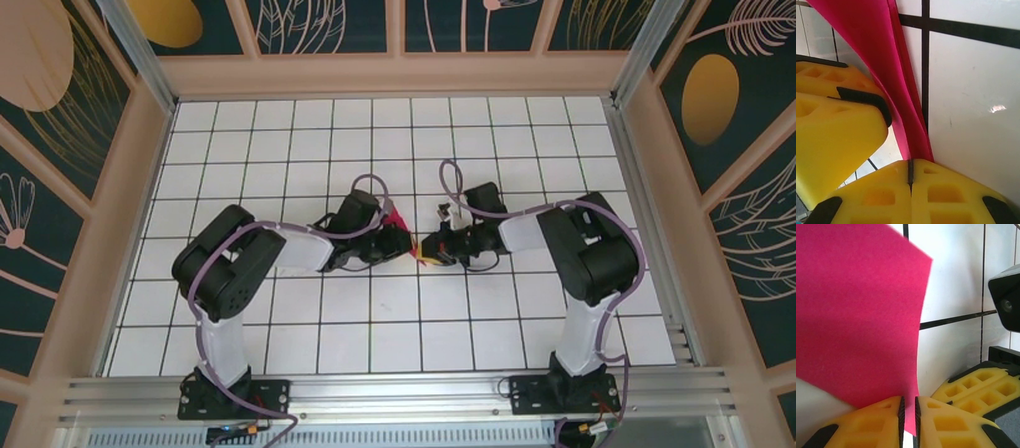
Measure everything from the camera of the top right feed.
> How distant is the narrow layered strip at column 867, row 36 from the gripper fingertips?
5.8 cm
